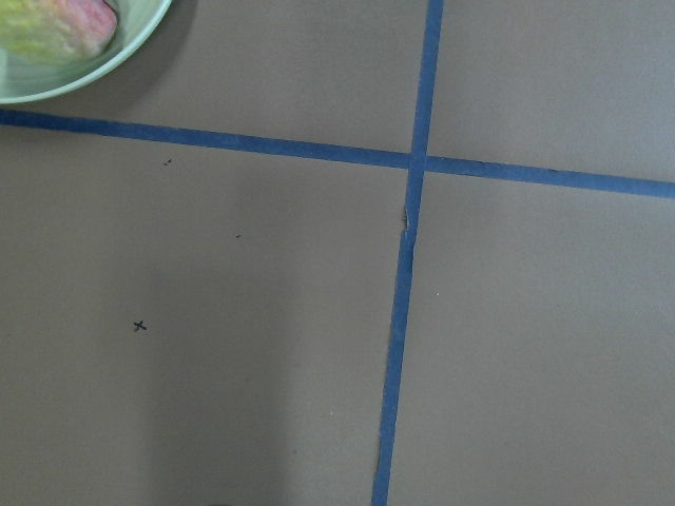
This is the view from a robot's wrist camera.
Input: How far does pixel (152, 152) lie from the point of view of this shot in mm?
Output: Estimated at 313 mm.
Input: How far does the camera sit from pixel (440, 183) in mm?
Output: Depth: 316 mm.
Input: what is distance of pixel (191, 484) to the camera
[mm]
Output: Roughly 317 mm.
